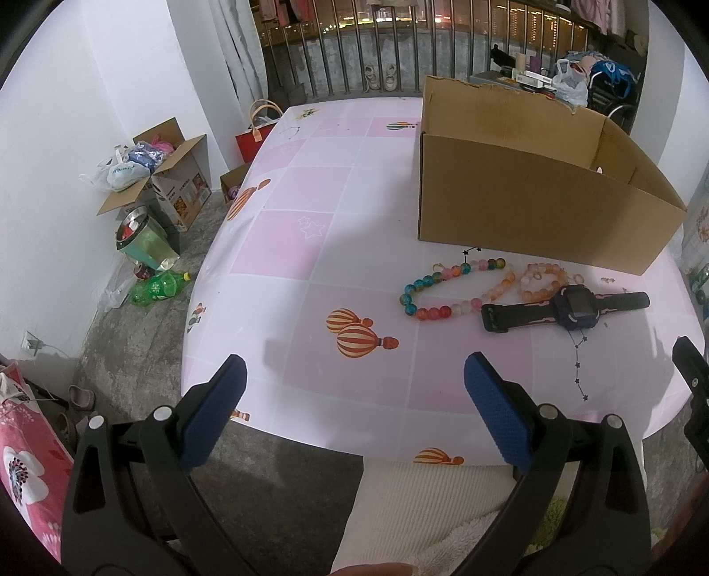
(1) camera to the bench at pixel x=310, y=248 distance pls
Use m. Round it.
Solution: Estimated at 0.27 m.
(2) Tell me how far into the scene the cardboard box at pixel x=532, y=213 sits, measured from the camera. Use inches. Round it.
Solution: I'd say 8 in.
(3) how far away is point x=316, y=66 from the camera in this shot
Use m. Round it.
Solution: 1.77 m or so.
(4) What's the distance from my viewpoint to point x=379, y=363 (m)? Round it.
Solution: 0.20 m or so.
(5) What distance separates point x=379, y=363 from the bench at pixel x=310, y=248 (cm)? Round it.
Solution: Estimated: 14 cm.
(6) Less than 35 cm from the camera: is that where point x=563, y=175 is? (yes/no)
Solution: yes
